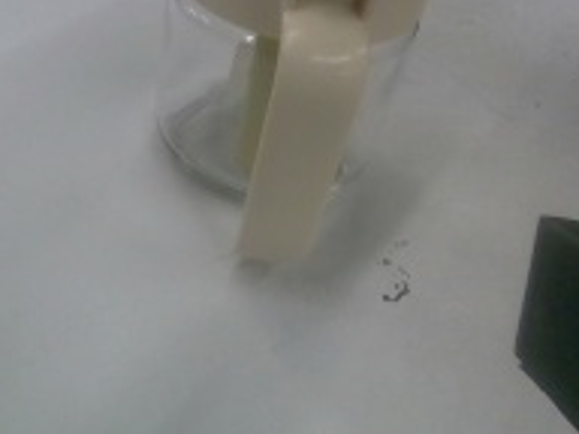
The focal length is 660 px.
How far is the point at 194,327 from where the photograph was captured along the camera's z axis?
199 millimetres

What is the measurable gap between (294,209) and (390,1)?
0.210 ft

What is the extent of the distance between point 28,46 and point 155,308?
155 mm

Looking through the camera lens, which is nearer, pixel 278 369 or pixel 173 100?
pixel 278 369

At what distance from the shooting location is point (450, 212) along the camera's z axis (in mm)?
264

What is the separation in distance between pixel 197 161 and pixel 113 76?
0.262 ft

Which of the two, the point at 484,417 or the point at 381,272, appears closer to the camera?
the point at 484,417

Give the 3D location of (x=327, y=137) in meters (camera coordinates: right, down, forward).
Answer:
(0.009, -0.021, 0.172)

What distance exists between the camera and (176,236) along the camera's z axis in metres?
0.22

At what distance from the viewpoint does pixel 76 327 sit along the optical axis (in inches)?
7.42

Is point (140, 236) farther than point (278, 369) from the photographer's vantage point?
Yes

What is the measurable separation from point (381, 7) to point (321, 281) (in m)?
0.09

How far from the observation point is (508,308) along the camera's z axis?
235 millimetres

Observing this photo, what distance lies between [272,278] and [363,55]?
0.08 m

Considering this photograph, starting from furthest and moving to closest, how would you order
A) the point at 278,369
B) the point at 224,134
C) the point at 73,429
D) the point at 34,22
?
1. the point at 34,22
2. the point at 224,134
3. the point at 278,369
4. the point at 73,429

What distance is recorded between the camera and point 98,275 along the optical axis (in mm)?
203

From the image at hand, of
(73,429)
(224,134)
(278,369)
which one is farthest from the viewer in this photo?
(224,134)

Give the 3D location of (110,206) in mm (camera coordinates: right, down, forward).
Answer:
(-64, -4, 225)

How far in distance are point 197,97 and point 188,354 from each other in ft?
0.27

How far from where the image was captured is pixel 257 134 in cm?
21.0

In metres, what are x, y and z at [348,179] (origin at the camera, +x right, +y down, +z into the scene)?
(0.021, -0.014, 0.258)

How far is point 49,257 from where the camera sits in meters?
0.20

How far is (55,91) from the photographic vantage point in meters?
0.26
